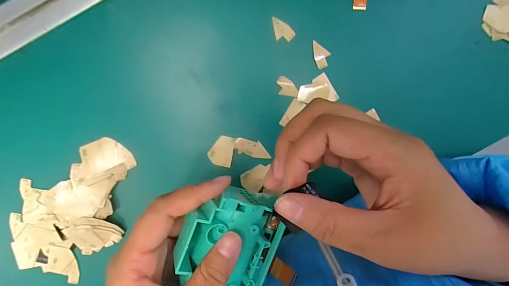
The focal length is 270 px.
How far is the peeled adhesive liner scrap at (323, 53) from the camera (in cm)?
25.8
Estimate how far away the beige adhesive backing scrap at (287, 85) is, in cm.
26.0
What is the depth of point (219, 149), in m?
0.26
